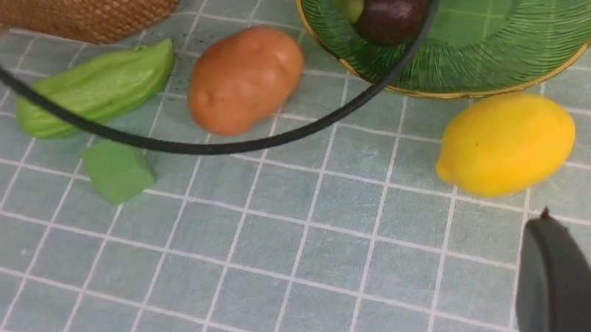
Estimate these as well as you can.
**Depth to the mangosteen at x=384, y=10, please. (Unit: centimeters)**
Somewhere near 48 cm.

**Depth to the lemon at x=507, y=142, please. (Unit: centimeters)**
Somewhere near 41 cm.

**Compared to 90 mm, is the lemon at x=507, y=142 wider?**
no

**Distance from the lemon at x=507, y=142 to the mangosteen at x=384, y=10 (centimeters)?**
About 14 cm apart.

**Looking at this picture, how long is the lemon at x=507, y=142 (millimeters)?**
Roughly 91 mm.

